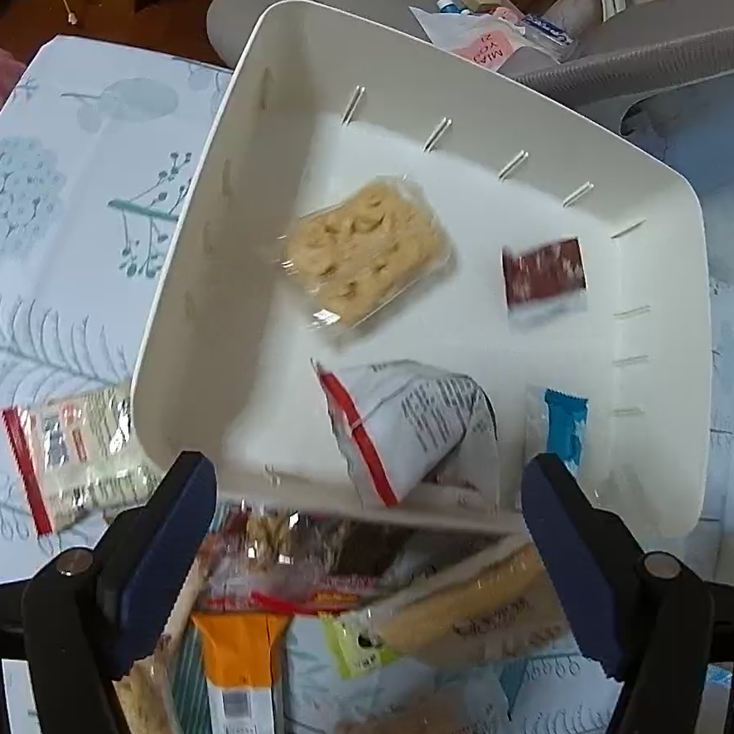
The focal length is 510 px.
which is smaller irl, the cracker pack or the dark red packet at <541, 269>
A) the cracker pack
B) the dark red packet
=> B
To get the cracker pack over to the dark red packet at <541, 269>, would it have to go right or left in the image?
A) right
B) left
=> A
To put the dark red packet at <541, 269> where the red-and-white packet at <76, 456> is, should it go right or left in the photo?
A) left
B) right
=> A
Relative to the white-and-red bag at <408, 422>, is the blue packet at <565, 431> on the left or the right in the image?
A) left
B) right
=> B
